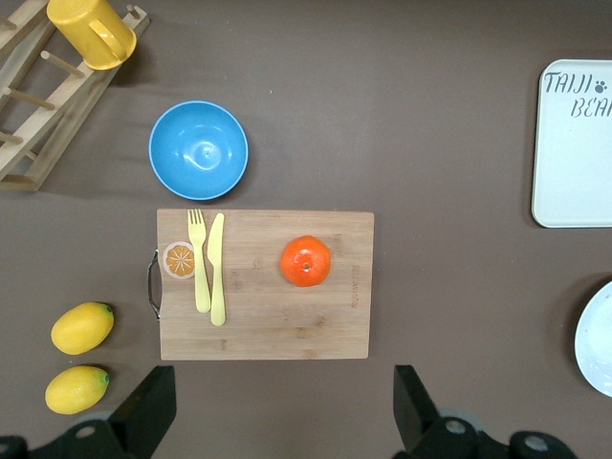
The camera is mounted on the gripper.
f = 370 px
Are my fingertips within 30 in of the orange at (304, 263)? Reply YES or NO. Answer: YES
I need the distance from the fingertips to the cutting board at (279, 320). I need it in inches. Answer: Approx. 16.7 in
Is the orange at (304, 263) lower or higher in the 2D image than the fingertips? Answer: Higher
